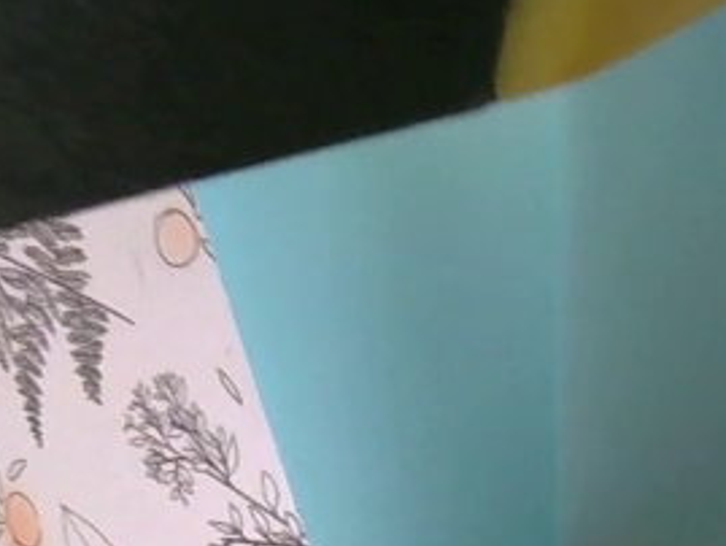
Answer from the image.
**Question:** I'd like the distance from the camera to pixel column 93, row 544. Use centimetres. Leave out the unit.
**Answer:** 16.4

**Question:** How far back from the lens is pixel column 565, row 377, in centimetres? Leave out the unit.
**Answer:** 10.6

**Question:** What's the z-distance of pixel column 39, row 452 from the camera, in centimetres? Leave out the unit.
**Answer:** 17.1

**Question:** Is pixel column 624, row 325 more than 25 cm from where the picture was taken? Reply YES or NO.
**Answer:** NO

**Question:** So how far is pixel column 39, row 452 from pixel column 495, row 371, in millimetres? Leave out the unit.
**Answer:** 93

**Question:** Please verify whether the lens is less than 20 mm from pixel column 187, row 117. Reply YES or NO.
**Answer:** NO

